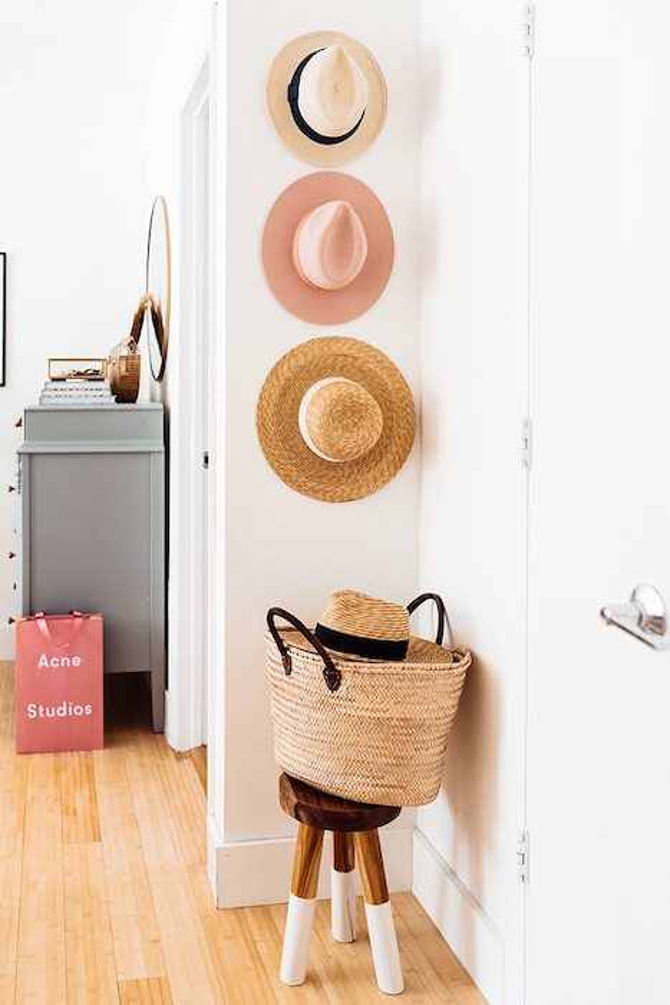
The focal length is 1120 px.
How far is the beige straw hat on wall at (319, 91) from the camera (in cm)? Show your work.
Opposite edges: (327, 32), (327, 168)
True span ≈ 31.0 cm
Span in the image = 168 - 32 = 136 px
Depth = focal length * true span / span in the image = 1120 * 31.0 / 136 = 255.3 cm
